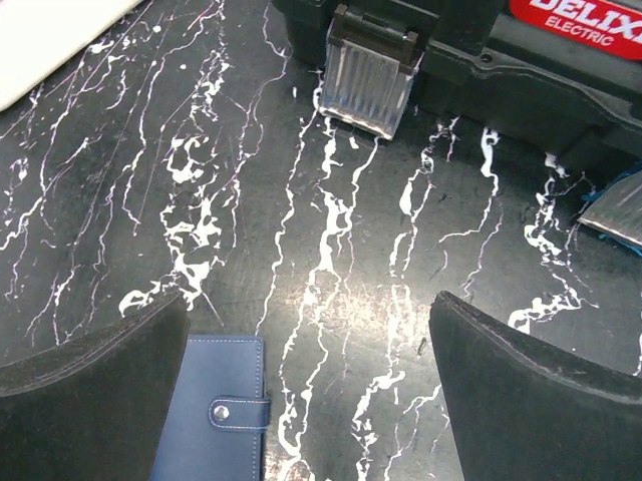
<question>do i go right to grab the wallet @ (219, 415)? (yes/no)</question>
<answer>No.</answer>
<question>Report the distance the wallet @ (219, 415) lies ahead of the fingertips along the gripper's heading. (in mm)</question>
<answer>19 millimetres forward.</answer>
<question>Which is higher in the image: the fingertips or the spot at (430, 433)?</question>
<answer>The fingertips.</answer>
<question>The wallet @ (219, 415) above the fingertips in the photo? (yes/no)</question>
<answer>No.</answer>
